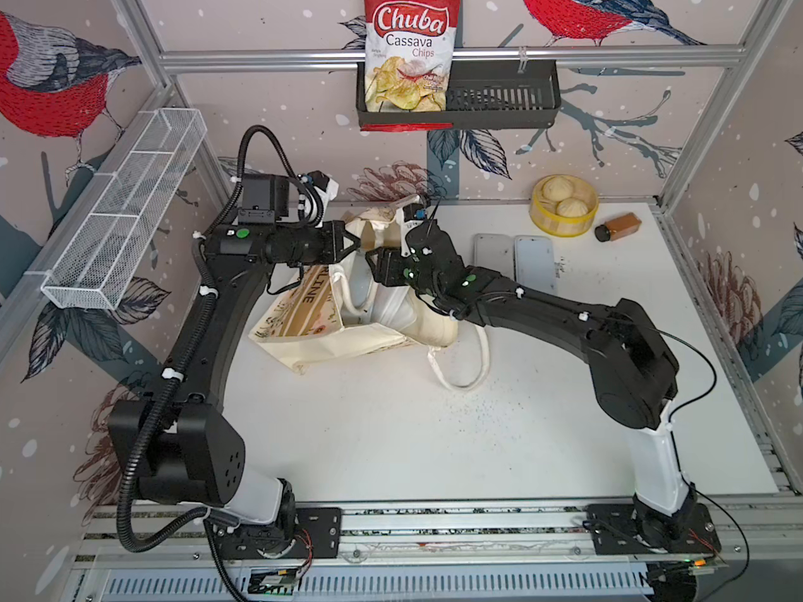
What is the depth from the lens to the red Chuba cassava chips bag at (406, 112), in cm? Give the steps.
Edge pixels: (366, 111), (445, 112)
True size: about 15.7 cm
Size in pixels = sqrt((445 - 366)^2 + (112 - 111)^2) = 79 px
Focal length: about 460 px
Depth = focal length * true size / size in pixels = 460 * 15.7 / 79 = 91.4 cm
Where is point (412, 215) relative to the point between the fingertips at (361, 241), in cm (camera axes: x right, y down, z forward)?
9.0, -4.5, -0.4
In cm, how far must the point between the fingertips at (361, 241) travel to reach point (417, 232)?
12.5
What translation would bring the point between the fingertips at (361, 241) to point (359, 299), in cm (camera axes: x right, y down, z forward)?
-1.4, 11.1, 8.6
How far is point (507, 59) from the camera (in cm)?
93.8
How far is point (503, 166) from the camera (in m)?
1.205
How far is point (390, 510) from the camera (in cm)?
77.7
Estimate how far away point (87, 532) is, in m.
0.755
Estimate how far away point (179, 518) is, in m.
0.458
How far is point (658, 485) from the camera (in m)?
0.610
